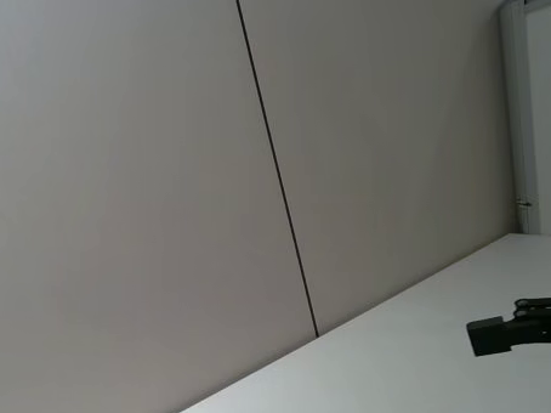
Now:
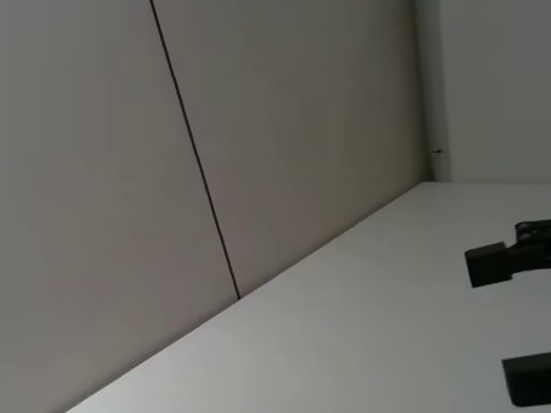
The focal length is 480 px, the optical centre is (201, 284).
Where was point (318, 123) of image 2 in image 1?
[401, 177]
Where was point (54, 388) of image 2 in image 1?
[147, 403]
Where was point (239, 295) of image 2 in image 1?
[318, 333]
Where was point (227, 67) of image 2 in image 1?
[317, 127]
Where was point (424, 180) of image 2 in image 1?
[510, 231]
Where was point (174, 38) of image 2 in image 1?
[271, 103]
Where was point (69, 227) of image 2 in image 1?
[171, 264]
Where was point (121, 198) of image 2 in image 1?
[217, 241]
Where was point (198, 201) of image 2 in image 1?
[284, 245]
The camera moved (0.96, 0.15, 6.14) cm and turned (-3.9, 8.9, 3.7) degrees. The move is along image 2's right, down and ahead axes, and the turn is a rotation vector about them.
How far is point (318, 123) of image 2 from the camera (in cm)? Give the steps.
Match in image 1: (401, 177)
Lens distortion: small
With the camera's turn undone = (401, 177) rotated by (3.9, -8.9, -3.7) degrees = (313, 138)
Shift in y = 138 - 123 = 15 px
Pixels from centre = 138 - 284 = -146 px
Depth = (focal length · move down - pixels from centre · move ahead) / shift = (480 · 0.15 - (-146) · 6.14) / 15 = (72 - (-896.44)) / 15 = 968.44 / 15 = 64.6 cm
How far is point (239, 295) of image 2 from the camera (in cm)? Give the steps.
Match in image 1: (318, 333)
Lens distortion: small
With the camera's turn undone = (318, 333) rotated by (3.9, -8.9, -3.7) degrees = (243, 294)
Shift in x = 243 - 239 = 4 px, too small to triangulate
Estimated depth ≈ 61.6 cm
